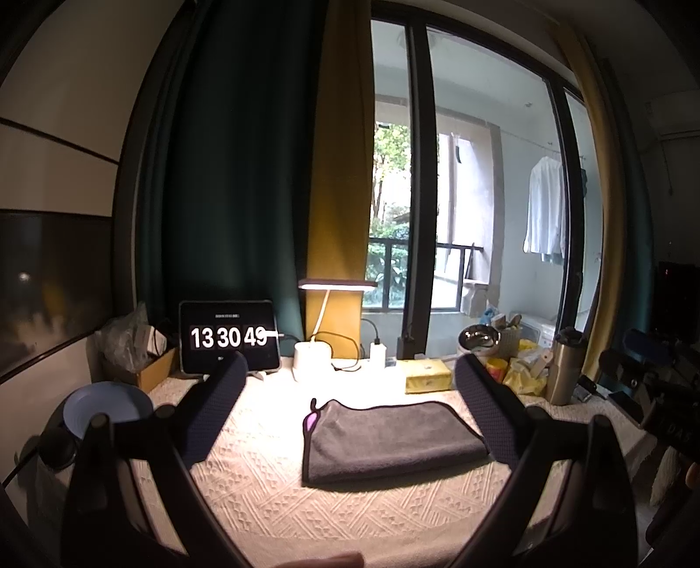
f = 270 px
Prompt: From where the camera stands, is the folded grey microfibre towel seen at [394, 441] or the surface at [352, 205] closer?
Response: folded grey microfibre towel seen at [394, 441]

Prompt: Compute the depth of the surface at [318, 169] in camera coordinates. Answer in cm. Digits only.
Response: 58.3

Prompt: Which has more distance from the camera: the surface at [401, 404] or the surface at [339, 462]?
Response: surface at [401, 404]

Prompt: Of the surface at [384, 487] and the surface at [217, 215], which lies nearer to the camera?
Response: surface at [384, 487]

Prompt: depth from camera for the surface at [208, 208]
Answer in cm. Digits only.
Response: 59.2

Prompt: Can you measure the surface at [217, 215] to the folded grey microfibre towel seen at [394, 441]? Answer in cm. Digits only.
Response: 63.1

